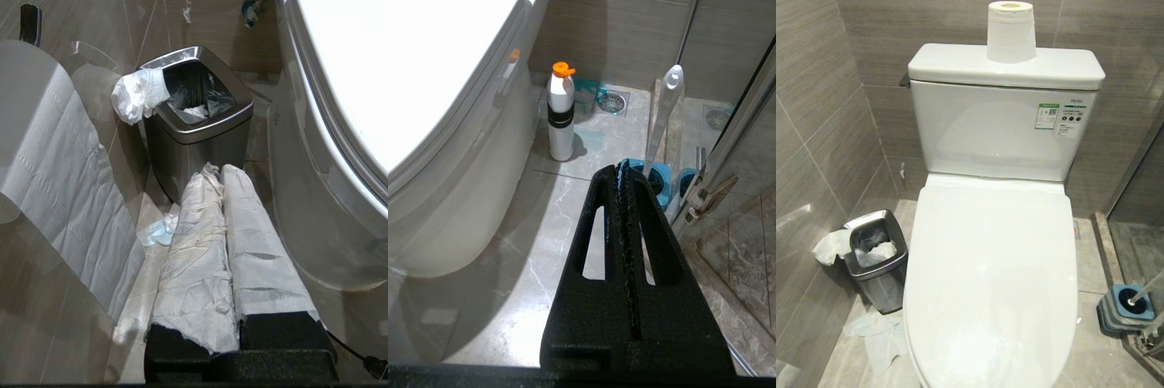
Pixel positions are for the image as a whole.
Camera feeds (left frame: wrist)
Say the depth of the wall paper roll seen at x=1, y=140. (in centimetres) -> 18.0 centimetres.
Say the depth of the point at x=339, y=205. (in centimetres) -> 45.4 centimetres.
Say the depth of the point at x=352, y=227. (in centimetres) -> 46.1 centimetres.
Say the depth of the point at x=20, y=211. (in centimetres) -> 18.9 centimetres.
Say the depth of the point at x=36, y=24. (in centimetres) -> 22.0 centimetres.
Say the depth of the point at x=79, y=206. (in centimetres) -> 25.7 centimetres.
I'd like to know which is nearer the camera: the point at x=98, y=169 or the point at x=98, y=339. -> The point at x=98, y=169.
